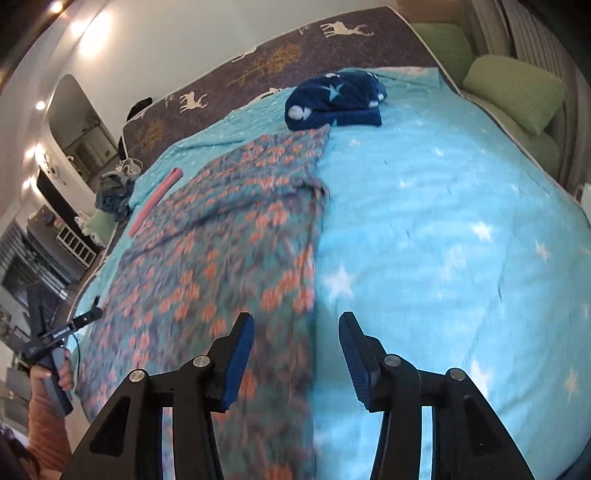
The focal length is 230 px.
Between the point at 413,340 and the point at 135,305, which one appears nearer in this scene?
the point at 413,340

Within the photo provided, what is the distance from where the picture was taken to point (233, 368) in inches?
3.04

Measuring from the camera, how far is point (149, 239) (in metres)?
0.37

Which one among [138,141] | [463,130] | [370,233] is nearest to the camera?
[370,233]

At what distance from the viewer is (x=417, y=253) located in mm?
162

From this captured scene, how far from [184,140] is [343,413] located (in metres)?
1.31

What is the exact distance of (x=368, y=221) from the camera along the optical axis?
0.20 metres

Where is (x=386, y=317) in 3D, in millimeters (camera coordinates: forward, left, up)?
(139, -59, -39)

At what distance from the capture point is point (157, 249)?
32.0 centimetres

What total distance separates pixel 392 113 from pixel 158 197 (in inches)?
27.23

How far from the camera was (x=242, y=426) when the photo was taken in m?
0.12

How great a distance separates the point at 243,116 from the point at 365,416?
1.02 metres

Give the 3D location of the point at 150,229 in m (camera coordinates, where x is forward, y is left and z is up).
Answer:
(0.407, 0.313, 0.063)

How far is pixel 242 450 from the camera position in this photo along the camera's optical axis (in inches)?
4.21

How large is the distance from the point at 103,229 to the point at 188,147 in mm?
809

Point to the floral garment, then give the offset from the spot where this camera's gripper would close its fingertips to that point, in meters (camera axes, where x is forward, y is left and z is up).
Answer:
(222, 251), offset (0.100, 0.080, 0.044)

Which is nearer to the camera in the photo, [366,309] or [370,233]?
[366,309]

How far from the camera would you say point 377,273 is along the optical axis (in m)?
0.16
